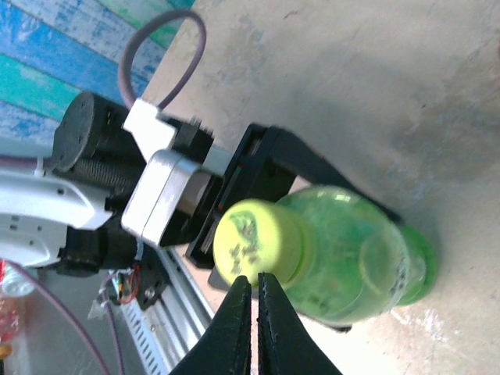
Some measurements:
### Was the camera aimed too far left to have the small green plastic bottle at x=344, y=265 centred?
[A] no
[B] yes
B

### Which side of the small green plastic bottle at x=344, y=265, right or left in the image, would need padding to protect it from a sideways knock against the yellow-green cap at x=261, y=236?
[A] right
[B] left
B

